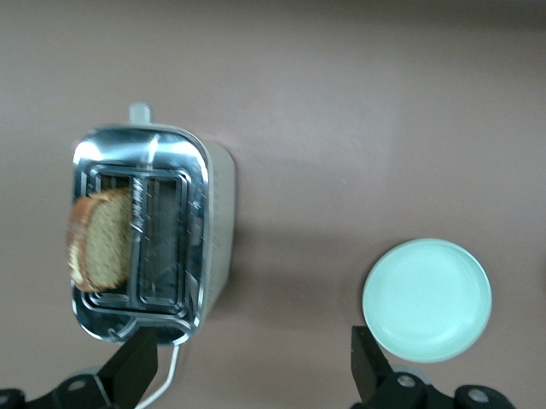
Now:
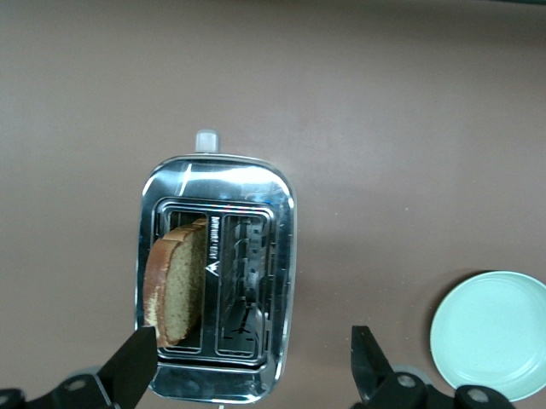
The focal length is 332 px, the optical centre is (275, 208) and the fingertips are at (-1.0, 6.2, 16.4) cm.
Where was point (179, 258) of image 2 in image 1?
[104, 214]
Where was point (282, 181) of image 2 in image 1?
[199, 148]
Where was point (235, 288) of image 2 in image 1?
[167, 246]
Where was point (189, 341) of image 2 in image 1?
[120, 290]
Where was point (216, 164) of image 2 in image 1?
[138, 132]
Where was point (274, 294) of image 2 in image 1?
[190, 248]
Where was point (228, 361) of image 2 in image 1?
[151, 307]
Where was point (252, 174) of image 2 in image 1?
[169, 141]
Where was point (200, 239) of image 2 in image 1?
[130, 200]
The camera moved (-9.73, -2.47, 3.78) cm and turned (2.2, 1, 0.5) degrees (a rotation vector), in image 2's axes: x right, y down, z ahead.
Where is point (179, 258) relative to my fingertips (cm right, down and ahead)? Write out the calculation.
In image 1: (104, 214)
Lens distortion: small
Without the rotation = (104, 214) rotated by (-2.2, -1, -0.5) degrees = (96, 228)
Disparity in x = 96 − 179 = -83 px
Pixels from centre = 96 − 275 = -179 px
Depth = (focal length × move right − pixels from centre × move ahead) ÷ disparity = (332 × (-9.73) − (-179) × 3.78) ÷ (-83) = (-3230.36 − (-676.62)) ÷ (-83) = -2553.74 ÷ (-83) = 30.8 cm
Right of the camera = (x − centre x) × depth ÷ focal length = (179 − 275) × 30.8 ÷ 332 = -8.9 cm
Down from the camera = (y − centre y) × depth ÷ focal length = (258 − 208) × 30.8 ÷ 332 = 4.6 cm
From the fingertips = (right, down, depth) − fingertips = (-8.9, 4.6, 30.8) − (-1.0, 6.2, 16.4) = (-7.9, -1.6, 14.4) cm
If I closed now, would that point be between the fingertips? no
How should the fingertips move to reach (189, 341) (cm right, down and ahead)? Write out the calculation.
In image 1: (120, 290)
Lens distortion: small
Without the rotation = (120, 290) rotated by (-2.2, -1, -0.5) degrees = (112, 306)
Disparity in x = 112 − 189 = -77 px
Pixels from centre = 112 − 275 = -163 px
Depth = (focal length × move right − pixels from centre × move ahead) ÷ disparity = (332 × (-9.73) − (-163) × 3.78) ÷ (-77) = (-3230.36 − (-616.14)) ÷ (-77) = -2614.22 ÷ (-77) = 34.0 cm
Right of the camera ≈ -8.9 cm
Down from the camera ≈ 13.7 cm
From the fingertips = (right, down, depth) − fingertips = (-8.9, 13.7, 34.0) − (-1.0, 6.2, 16.4) = (-7.9, 7.5, 17.6) cm
If I closed now, would that point be between the fingertips? no
